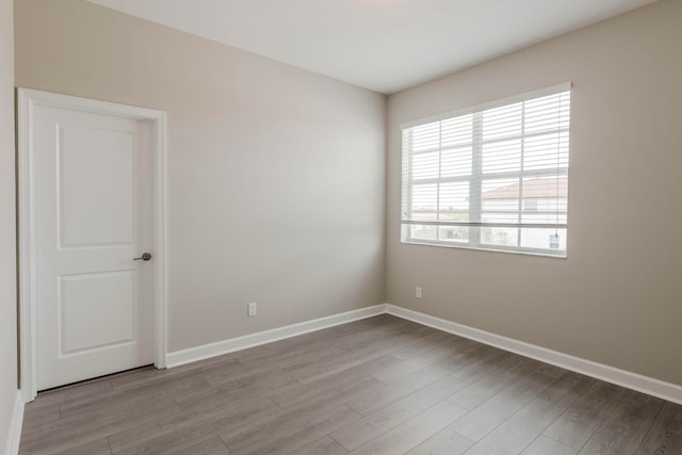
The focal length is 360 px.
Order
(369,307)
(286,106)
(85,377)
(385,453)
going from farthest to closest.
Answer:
(369,307)
(286,106)
(85,377)
(385,453)

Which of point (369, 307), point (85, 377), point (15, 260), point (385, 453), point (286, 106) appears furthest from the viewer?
point (369, 307)

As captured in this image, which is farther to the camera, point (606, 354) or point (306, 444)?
point (606, 354)

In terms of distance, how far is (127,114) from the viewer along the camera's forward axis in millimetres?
2811

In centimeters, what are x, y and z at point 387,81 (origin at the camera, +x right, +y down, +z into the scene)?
(54, -169, 416)

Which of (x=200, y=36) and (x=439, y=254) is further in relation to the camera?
(x=439, y=254)

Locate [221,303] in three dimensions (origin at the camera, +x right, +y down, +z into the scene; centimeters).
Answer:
(-112, 70, 334)

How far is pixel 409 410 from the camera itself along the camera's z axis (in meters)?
2.41

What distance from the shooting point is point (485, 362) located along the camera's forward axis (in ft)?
10.4

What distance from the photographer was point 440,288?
13.3ft

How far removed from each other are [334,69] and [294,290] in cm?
240

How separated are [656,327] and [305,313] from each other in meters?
3.01

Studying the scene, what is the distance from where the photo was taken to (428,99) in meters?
4.16

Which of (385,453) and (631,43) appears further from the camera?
(631,43)

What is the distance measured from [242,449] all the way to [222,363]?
3.96 ft

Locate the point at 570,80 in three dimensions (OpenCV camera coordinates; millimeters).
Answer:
(1924, -1232, 3006)

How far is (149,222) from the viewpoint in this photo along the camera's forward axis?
299 centimetres

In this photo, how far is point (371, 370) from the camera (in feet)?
9.93

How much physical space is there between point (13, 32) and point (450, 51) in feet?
11.0

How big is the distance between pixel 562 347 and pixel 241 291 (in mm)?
2926

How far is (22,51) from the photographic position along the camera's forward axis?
2404 mm

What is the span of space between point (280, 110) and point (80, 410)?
2945mm

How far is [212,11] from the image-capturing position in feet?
8.93
